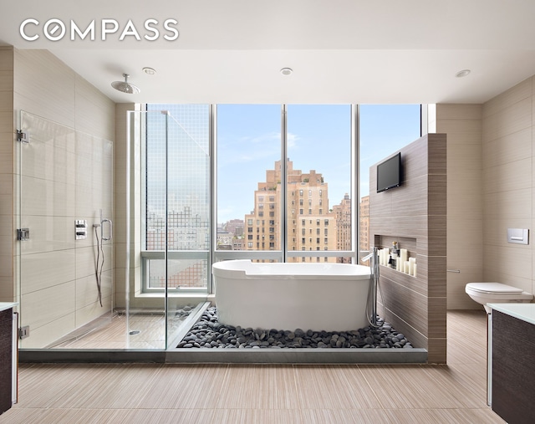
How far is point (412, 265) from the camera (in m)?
2.652
